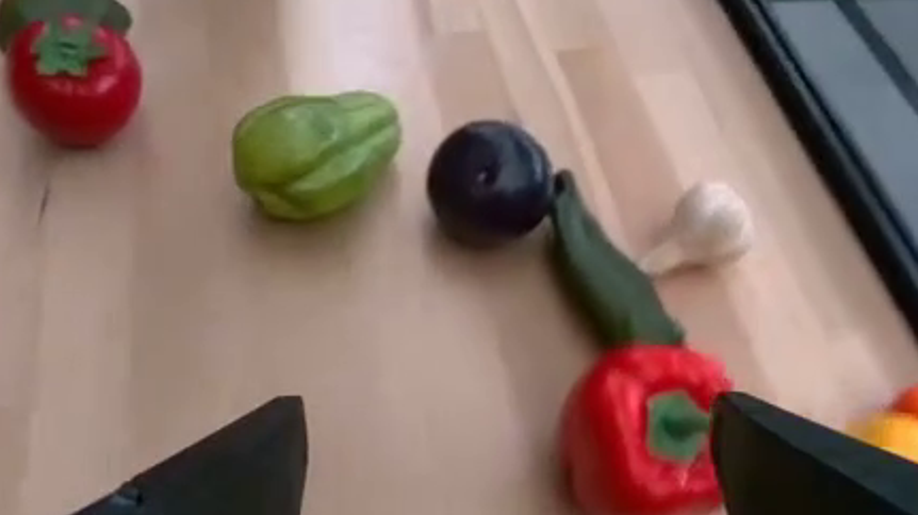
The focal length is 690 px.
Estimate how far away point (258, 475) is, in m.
0.084
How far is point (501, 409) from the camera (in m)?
0.351
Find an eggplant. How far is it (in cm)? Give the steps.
Position in the image: (490, 171)
Edges: (427, 184), (550, 184)
Apparent span = 550 − 427 = 123 px
Actual span ≈ 6.7 cm
Distance from the camera = focal length × actual span ÷ apparent span = 690 × 6.7 ÷ 123 = 37.6 cm
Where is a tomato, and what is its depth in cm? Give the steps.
Position in the image: (75, 75)
Edges: (74, 18), (74, 145)
Apparent span = 145 − 18 = 127 px
Actual span ≈ 6.9 cm
Distance from the camera = focal length × actual span ÷ apparent span = 690 × 6.9 ÷ 127 = 37.5 cm
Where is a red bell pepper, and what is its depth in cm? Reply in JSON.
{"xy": [637, 407], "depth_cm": 27.5}
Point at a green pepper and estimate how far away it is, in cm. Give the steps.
Position in the image: (603, 279)
Edges: (569, 292), (622, 256)
Apparent span = √((622 − 569)² + (292 − 256)²) = 64 px
Actual span ≈ 3.4 cm
Distance from the camera = focal length × actual span ÷ apparent span = 690 × 3.4 ÷ 64 = 36.7 cm
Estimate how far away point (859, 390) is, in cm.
37.4
